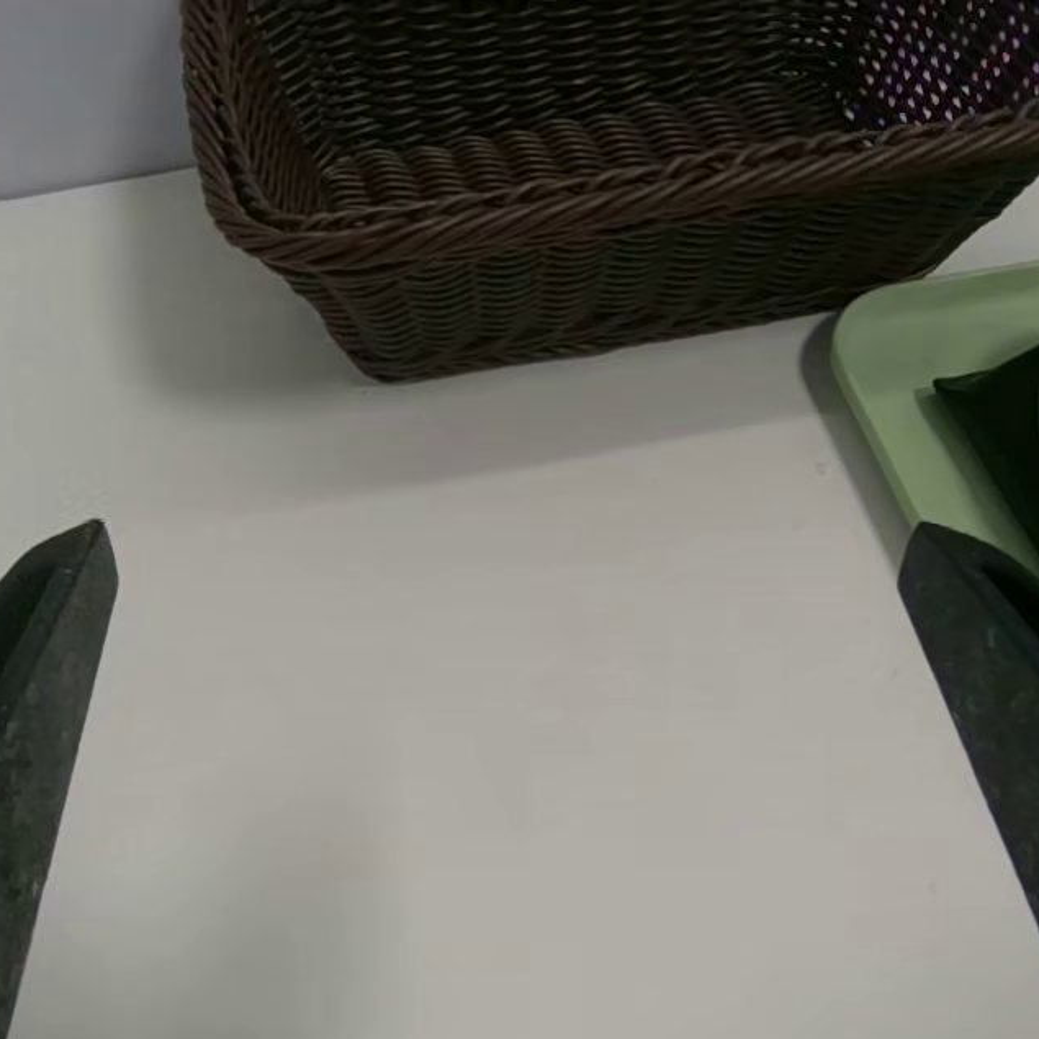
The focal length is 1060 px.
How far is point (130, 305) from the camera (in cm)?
44.5
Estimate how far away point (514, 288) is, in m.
0.349
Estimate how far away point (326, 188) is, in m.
0.450
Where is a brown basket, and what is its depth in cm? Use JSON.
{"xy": [632, 206], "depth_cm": 30.0}
